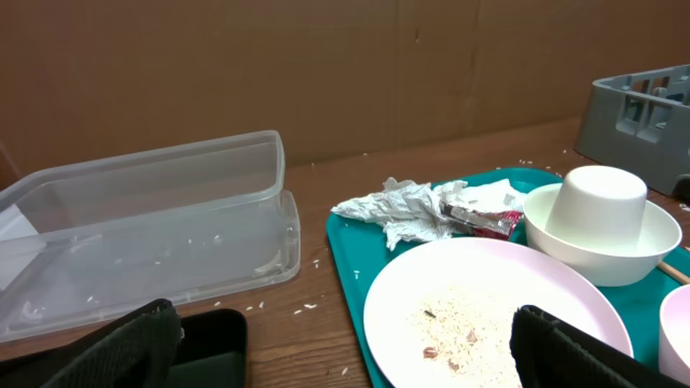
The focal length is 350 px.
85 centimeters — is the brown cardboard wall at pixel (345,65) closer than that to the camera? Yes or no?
yes
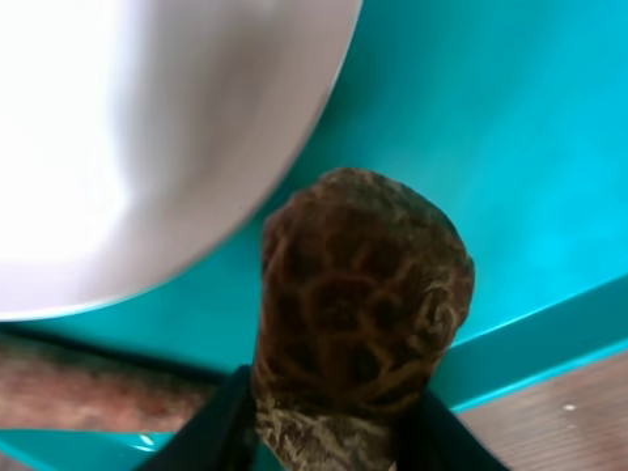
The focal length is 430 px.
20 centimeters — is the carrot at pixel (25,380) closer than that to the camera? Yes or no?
yes
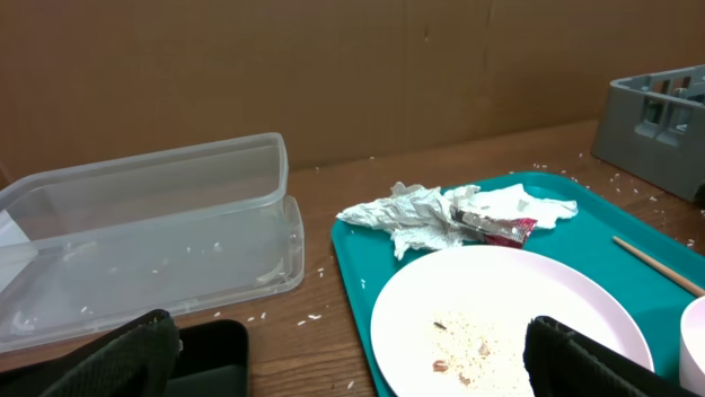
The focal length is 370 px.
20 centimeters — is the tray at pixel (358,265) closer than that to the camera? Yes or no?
no
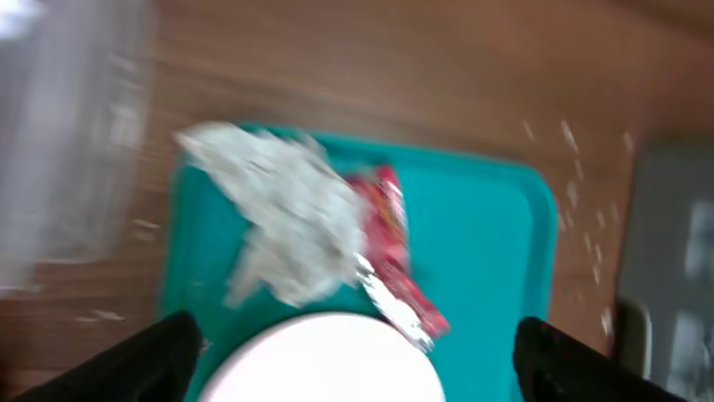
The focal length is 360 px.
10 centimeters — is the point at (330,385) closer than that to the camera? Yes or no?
no
